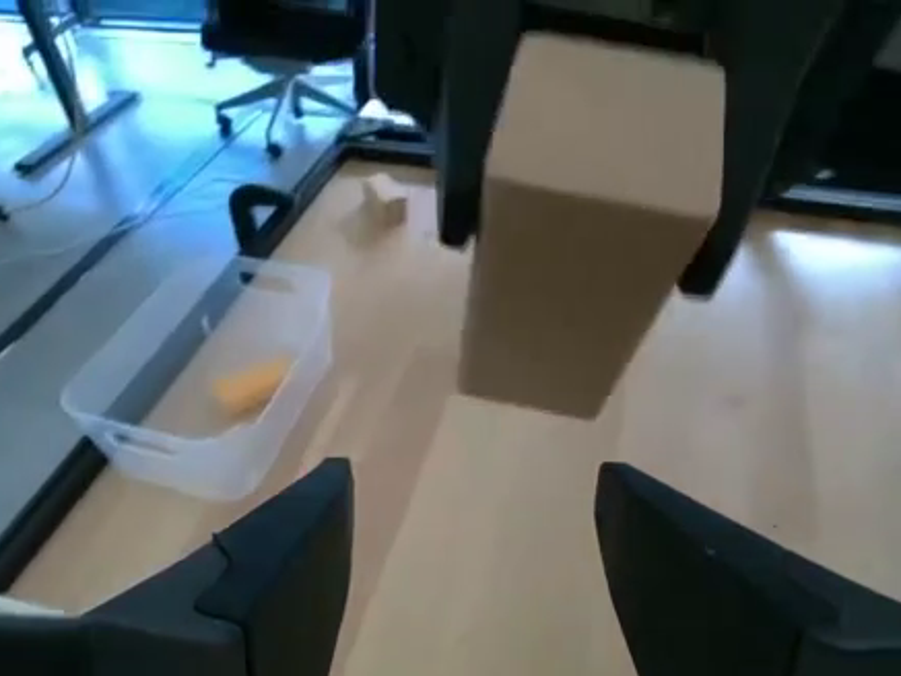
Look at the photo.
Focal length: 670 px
> Wrist camera view: which way, up or down, to aim the gripper at the bar near (588, 227)?
up
> so is the bar near (588, 227) left of the tool tip or what
Return a boolean.
false
